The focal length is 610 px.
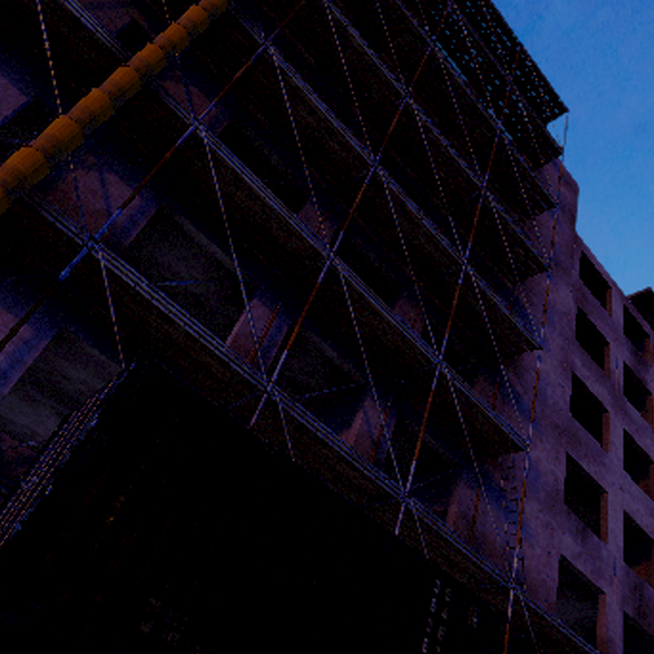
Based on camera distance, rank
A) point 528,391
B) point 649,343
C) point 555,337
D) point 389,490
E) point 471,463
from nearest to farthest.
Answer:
point 389,490 → point 471,463 → point 528,391 → point 555,337 → point 649,343

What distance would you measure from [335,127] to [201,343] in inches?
314

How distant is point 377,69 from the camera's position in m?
19.2

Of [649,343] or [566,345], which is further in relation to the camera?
[649,343]

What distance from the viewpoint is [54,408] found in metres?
14.8

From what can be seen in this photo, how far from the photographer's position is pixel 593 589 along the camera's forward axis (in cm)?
2038

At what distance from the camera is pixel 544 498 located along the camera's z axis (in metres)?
19.8

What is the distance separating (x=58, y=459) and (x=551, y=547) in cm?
1743

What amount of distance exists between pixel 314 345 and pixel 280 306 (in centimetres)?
226

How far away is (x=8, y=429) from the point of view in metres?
16.6

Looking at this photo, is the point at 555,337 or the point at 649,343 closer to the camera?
the point at 555,337

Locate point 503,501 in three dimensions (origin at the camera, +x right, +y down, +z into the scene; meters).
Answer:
(5.01, 4.96, 16.92)

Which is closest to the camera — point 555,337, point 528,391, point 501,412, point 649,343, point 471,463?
point 471,463

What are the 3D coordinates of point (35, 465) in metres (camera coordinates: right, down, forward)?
(-3.54, 1.70, 7.40)

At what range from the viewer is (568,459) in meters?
22.3

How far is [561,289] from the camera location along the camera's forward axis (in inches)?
1046

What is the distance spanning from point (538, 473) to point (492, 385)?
3.35m

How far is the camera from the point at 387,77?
63.3ft

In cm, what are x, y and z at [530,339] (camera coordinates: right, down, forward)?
(647, 44, 1930)

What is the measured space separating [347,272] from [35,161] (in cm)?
721

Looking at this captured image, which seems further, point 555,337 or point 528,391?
point 555,337

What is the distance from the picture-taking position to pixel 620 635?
65.6 feet

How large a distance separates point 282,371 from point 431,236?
586cm
